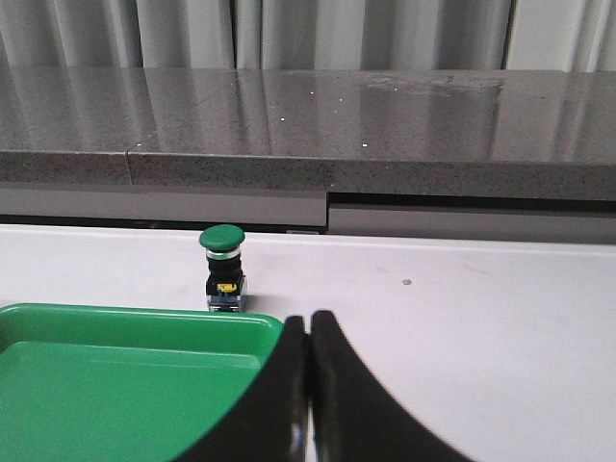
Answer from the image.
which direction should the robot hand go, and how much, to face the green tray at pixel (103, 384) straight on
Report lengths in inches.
Left by 6.0 in, then down by 6.5 in
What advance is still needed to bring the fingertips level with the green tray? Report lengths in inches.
7.3 in
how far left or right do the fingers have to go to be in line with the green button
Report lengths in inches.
Left by 3.0 in
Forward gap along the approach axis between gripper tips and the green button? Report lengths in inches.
10.5 in
